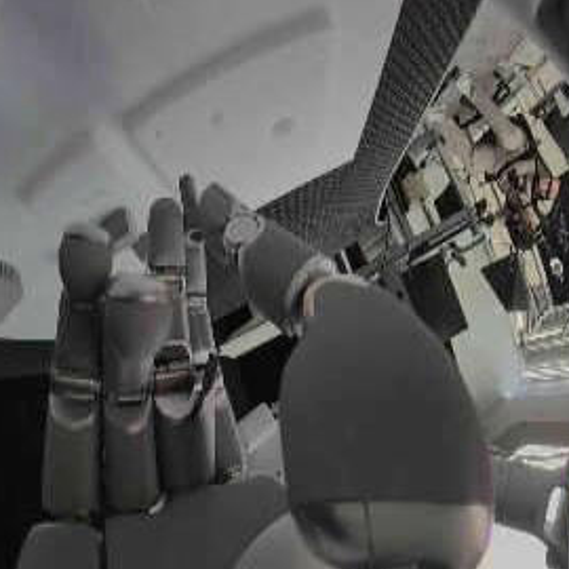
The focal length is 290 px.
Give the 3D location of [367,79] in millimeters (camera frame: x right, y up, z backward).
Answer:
(63, 121, -187)

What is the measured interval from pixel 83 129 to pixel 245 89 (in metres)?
0.086

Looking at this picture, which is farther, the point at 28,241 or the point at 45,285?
the point at 45,285

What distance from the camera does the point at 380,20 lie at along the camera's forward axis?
14.2 centimetres

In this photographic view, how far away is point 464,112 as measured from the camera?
2093 millimetres

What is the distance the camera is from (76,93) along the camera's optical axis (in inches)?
3.58

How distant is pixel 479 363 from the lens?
9.760ft

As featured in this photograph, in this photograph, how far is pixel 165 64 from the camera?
107 millimetres

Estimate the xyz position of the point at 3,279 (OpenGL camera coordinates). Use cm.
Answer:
(-18.2, 0.7, -12.6)

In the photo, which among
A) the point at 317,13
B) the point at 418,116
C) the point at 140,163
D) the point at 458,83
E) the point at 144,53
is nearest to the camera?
the point at 144,53

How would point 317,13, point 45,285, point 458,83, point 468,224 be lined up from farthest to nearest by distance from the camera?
1. point 458,83
2. point 468,224
3. point 45,285
4. point 317,13

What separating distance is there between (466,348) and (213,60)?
370.7cm

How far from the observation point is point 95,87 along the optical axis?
95mm

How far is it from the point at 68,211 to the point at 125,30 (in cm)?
10.0

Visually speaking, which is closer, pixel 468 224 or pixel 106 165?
pixel 106 165

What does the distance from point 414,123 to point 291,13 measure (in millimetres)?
230

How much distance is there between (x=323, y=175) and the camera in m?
0.306

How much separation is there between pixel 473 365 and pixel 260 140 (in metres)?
3.726

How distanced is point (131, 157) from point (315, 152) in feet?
0.525

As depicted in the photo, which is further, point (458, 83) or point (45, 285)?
point (458, 83)

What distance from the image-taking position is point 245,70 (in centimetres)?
13.2

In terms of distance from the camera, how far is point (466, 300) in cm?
304.1

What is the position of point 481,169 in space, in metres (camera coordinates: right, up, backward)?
(1.752, 0.832, -2.137)
